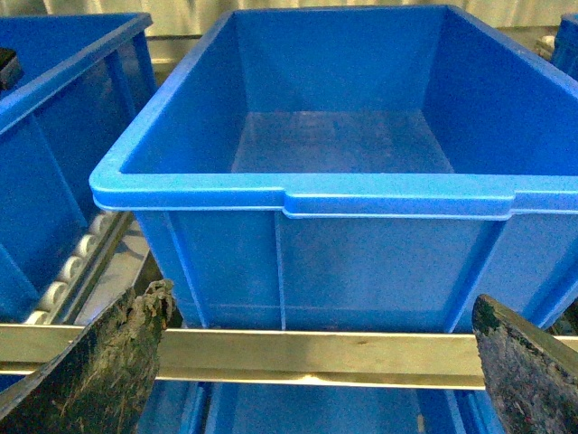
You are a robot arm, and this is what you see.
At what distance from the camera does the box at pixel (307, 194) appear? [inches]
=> Approximately 7.2 inches
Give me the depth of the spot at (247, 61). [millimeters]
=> Approximately 600 millimeters
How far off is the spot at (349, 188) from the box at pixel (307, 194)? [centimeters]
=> Approximately 2.2 centimeters
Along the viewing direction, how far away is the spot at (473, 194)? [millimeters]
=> Approximately 180 millimeters
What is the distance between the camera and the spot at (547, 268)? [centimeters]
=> Approximately 23.5 centimeters
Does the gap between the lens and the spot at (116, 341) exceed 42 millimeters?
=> Yes
